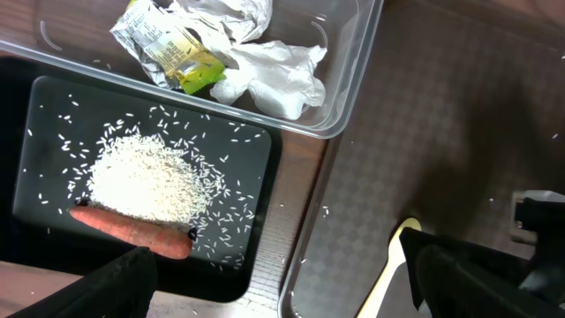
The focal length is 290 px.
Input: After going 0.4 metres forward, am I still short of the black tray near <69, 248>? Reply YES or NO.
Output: NO
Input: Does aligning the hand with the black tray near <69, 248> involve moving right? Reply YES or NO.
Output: NO
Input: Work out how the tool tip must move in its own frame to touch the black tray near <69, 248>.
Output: 0.232 metres to the left; 0.149 metres down; 0.161 metres forward
